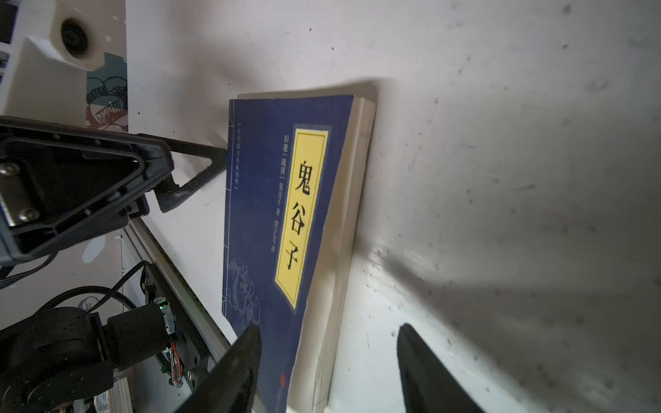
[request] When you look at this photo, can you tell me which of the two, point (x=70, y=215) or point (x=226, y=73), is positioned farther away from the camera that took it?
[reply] Point (x=226, y=73).
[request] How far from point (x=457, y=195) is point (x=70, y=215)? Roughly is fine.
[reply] Roughly 18 cm.
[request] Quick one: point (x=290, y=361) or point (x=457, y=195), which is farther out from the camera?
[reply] Point (x=290, y=361).
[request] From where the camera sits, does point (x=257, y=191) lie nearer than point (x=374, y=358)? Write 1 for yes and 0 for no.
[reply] 0
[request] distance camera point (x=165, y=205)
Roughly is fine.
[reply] Roughly 21 cm.
